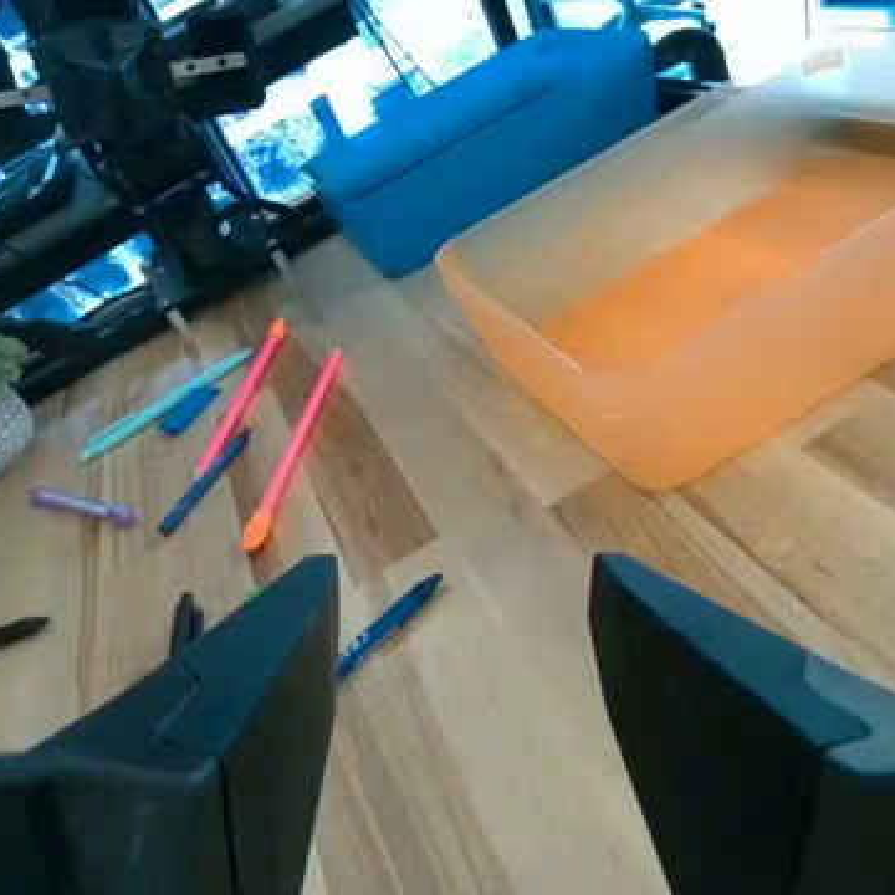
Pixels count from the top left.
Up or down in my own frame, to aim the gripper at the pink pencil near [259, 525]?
Down
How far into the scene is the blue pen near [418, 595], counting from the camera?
Roughly 33.0 cm
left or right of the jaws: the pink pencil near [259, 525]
Left
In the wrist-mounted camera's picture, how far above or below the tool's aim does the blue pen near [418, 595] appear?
Down by 11.6 cm
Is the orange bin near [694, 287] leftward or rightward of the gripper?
Right
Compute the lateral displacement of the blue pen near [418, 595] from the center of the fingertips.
Left by 0.3 cm
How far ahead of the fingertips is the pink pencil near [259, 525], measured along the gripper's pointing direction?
Roughly 27.6 cm
